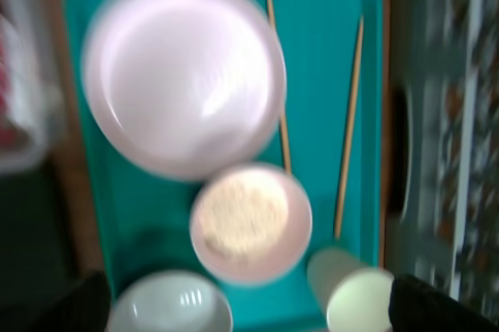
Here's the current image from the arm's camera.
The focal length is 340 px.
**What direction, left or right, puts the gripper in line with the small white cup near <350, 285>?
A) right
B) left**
A

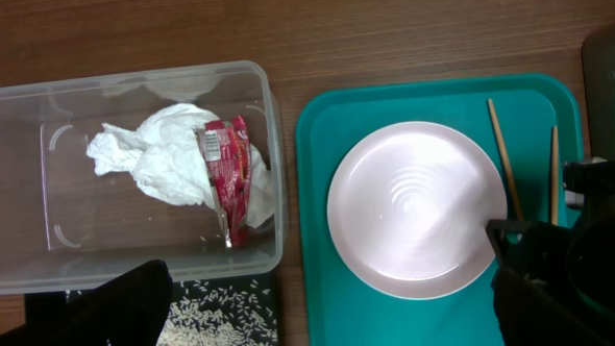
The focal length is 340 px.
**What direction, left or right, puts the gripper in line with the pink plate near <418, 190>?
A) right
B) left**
A

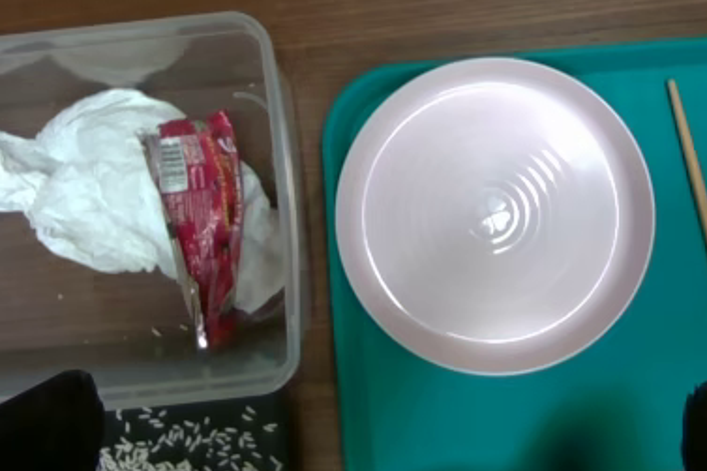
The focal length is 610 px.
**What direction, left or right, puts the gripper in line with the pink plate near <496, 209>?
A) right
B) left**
A

